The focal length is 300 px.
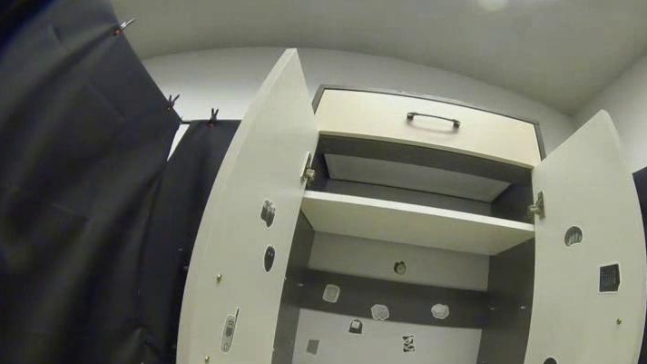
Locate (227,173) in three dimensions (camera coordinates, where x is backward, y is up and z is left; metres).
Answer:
(-0.279, 0.012, 0.095)

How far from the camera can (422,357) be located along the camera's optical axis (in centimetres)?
61.4

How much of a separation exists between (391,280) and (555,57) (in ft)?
6.607

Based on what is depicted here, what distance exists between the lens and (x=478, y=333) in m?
0.611

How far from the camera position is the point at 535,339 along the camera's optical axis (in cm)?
33.5

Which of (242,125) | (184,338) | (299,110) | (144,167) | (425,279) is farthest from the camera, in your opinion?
(144,167)

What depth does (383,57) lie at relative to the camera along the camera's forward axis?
196.4 centimetres

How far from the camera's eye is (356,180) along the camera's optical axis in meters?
0.813

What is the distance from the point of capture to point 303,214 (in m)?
0.632

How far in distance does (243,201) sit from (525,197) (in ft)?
1.862

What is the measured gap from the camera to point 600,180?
0.282m

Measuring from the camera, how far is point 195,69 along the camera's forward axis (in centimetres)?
188.2

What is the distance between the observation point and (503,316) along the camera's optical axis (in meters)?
0.506

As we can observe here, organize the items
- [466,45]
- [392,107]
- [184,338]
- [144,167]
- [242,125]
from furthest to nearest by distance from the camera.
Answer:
[466,45]
[144,167]
[392,107]
[242,125]
[184,338]

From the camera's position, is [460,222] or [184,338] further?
[460,222]

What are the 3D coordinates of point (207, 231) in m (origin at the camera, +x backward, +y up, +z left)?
(-0.248, -0.045, 0.107)

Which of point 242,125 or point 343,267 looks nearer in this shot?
point 242,125

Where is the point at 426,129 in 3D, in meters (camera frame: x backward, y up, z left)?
(-0.541, 0.124, -0.195)

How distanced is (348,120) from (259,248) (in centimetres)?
34.1

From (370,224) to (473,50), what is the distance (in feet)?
5.933

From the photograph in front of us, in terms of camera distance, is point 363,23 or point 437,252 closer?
point 437,252

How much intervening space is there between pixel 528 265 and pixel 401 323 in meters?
0.390

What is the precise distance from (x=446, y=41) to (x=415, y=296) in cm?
187.1
